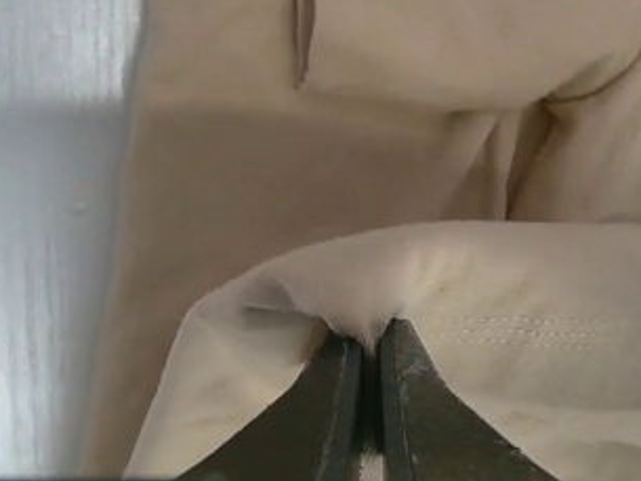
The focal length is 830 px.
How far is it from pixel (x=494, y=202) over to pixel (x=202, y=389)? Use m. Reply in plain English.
Around 0.135 metres, point to point.
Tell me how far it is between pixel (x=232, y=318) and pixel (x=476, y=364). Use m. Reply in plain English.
0.050 metres
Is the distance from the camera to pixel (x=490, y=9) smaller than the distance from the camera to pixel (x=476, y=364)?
No.
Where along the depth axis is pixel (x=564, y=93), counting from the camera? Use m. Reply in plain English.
It's about 0.248 metres away.
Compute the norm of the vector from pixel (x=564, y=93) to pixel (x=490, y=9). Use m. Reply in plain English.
They're about 0.038 metres apart.
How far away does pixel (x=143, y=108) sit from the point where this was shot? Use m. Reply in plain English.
Roughly 0.206 metres from the viewpoint.
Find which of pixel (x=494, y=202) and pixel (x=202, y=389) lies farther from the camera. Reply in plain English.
It's pixel (x=494, y=202).
